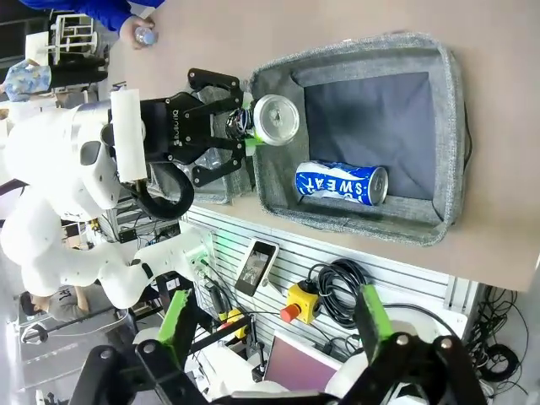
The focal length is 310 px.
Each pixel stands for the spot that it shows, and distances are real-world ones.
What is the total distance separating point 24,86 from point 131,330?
315.2 cm

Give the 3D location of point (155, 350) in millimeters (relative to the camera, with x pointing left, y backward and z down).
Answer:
(43, -100, 53)

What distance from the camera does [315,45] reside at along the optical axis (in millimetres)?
416

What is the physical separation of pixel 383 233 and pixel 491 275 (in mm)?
167

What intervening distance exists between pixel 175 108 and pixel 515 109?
14.73 inches

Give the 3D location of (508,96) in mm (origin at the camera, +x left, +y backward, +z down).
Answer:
(-268, -250, -125)

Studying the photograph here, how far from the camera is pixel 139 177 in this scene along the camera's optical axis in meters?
0.240

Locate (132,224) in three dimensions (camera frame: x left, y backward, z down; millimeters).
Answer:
(1197, -2450, 136)

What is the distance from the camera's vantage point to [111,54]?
3273mm

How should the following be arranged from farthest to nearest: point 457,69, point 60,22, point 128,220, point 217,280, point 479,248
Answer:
point 60,22, point 128,220, point 217,280, point 479,248, point 457,69

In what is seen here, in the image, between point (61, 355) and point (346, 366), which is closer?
point (346, 366)

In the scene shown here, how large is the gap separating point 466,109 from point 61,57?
181.86 inches

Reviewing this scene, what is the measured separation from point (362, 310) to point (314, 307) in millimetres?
613

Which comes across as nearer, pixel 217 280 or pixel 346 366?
pixel 346 366

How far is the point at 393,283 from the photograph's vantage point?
570mm

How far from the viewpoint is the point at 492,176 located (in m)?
0.289

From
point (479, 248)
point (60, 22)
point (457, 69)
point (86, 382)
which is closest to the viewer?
point (86, 382)

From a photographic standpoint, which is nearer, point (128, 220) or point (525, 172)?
point (525, 172)

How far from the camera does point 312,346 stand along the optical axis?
2.551 ft

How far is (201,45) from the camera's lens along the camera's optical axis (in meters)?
0.616

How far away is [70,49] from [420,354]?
4.831m

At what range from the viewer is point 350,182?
0.389 meters

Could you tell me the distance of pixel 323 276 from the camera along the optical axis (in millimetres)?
686
